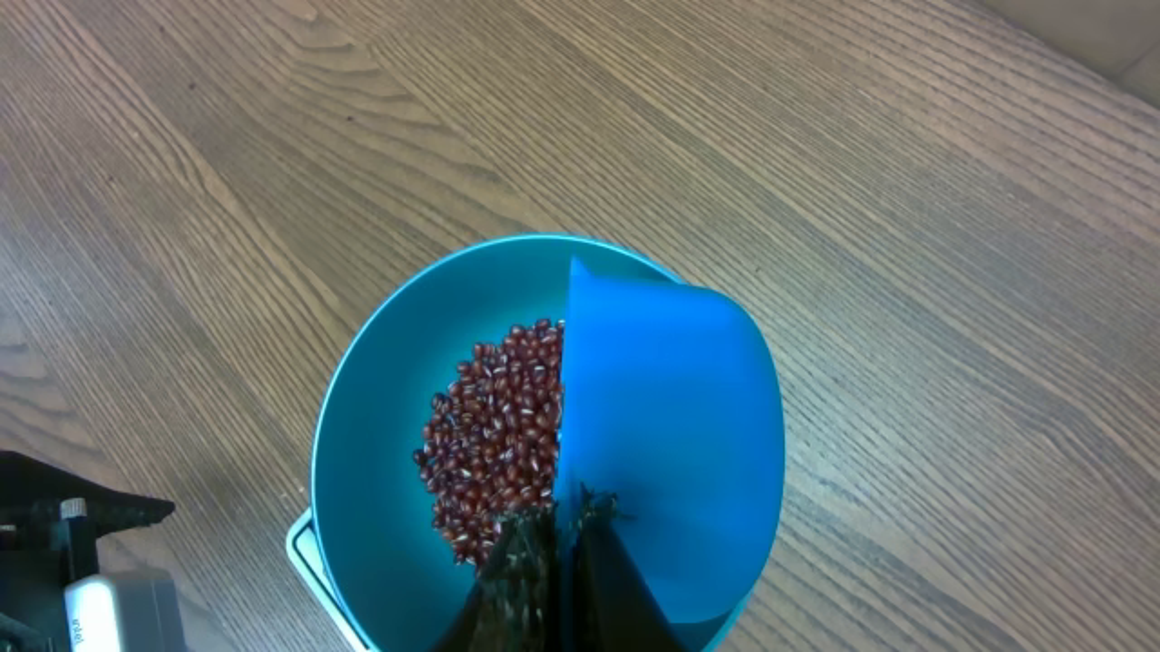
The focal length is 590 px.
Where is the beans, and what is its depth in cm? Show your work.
Location: (493, 444)
Endpoints: (475, 564), (495, 345)
Span in pixels = √((495 - 475)² + (564 - 345)²) = 220 px
Actual span ≈ 9.6 cm
Distance = focal length · actual span / span in pixels = 590 · 9.6 / 220 = 25.7 cm
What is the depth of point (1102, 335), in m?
0.279
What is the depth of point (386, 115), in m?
0.368
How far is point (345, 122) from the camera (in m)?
0.371
